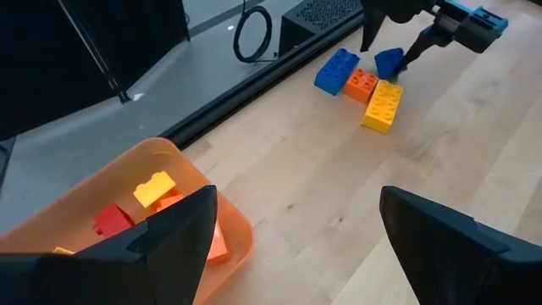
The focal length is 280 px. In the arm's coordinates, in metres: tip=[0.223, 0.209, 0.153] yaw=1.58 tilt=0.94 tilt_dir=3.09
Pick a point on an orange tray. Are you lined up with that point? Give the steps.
Orange tray: at (59, 227)
Spot straight below the gripper: (270, 275)
Error right in the picture ≈ -0.166 m
Error up in the picture ≈ 0.025 m
Picture right, in the arm's axes = (cos(yaw), sin(yaw)) = (cos(1.58), sin(1.58)) = (-0.009, 1.000)
Picture up, in the arm's axes = (-sin(yaw), cos(yaw)) = (-1.000, -0.009)
Move = error right * picture right + error up * picture up = -0.166 * (-0.009, 1.000) + 0.025 * (-1.000, -0.009) = (-0.024, -0.166) m
Target = tip + move = (0.223, 0.209) + (-0.024, -0.166) = (0.199, 0.043) m
Distance to move = sqrt((-0.024)^2 + (-0.166)^2) = 0.168 m
Lined up (within 0.02 m)? 0.168 >= 0.02, so no
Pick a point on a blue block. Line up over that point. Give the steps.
Blue block: at (334, 73)
Spot straight below the gripper: (270, 275)
Error right in the picture ≈ 0.075 m
Error up in the picture ≈ 0.229 m
Picture right, in the arm's axes = (cos(yaw), sin(yaw)) = (cos(1.58), sin(1.58)) = (-0.009, 1.000)
Picture up, in the arm's axes = (-sin(yaw), cos(yaw)) = (-1.000, -0.009)
Move = error right * picture right + error up * picture up = 0.075 * (-0.009, 1.000) + 0.229 * (-1.000, -0.009) = (-0.230, 0.073) m
Target = tip + move = (0.223, 0.209) + (-0.230, 0.073) = (-0.007, 0.282) m
Distance to move = sqrt((-0.230)^2 + 0.073^2) = 0.241 m
Lined up already (within 0.02 m)? 0.241 >= 0.02, so no
